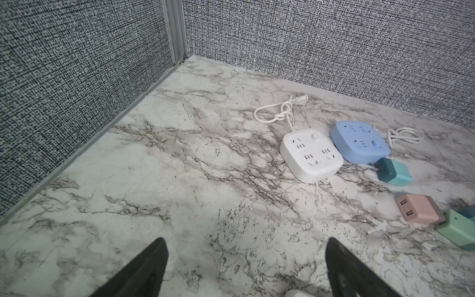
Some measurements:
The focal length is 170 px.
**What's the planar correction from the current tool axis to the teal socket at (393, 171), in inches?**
The sideways and vertical offset from the gripper's axis to the teal socket at (393, 171) is 11.1 inches right and 3.2 inches down.

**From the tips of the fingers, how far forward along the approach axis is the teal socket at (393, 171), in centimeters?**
That'd be 19.9 centimeters.

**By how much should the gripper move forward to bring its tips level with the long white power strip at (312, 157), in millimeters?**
203 millimeters or so.

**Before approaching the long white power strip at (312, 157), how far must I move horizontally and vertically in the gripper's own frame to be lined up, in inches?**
Move the gripper 5.0 inches right and 2.2 inches down.

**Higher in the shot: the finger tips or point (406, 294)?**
The finger tips are higher in the shot.

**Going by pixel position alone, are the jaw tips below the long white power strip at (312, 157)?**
Yes.

